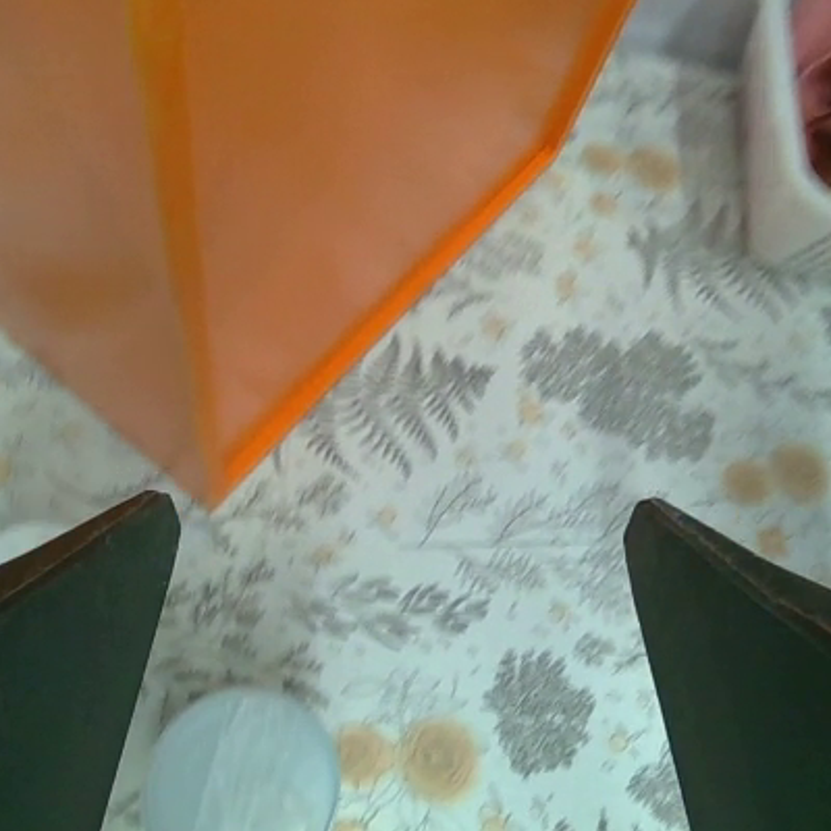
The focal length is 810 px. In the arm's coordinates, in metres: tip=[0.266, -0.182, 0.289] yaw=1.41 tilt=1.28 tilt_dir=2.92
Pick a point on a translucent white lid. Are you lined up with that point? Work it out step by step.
Translucent white lid: at (244, 775)
Spot straight below the gripper: (285, 670)
Gap right in the image ~ -0.019 m
Gap up in the image ~ -0.048 m
Image right, in the arm's axes = (cos(yaw), sin(yaw)) = (cos(1.41), sin(1.41)) = (0.160, 0.987)
Image up, in the arm's axes = (-sin(yaw), cos(yaw)) = (-0.987, 0.160)
Move = gap right * image right + gap up * image up = -0.019 * (0.160, 0.987) + (-0.048) * (-0.987, 0.160) = (0.044, -0.026) m
New position = tip + move = (0.266, -0.182) + (0.044, -0.026) = (0.310, -0.208) m
Distance to move = sqrt(0.044**2 + (-0.026)**2) = 0.051 m
Lined up (within 0.02 m)? 0.051 >= 0.02, so no
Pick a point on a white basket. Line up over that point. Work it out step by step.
White basket: at (807, 229)
Spot straight below the gripper: (285, 670)
Gap right in the image ~ 0.296 m
Gap up in the image ~ 0.259 m
Image right, in the arm's axes = (cos(yaw), sin(yaw)) = (cos(1.41), sin(1.41)) = (0.160, 0.987)
Image up, in the arm's axes = (-sin(yaw), cos(yaw)) = (-0.987, 0.160)
Move = gap right * image right + gap up * image up = 0.296 * (0.160, 0.987) + 0.259 * (-0.987, 0.160) = (-0.208, 0.334) m
New position = tip + move = (0.266, -0.182) + (-0.208, 0.334) = (0.058, 0.152) m
Distance to move = sqrt((-0.208)**2 + 0.334**2) = 0.393 m
Already lined up (within 0.02 m)? 0.393 >= 0.02, so no
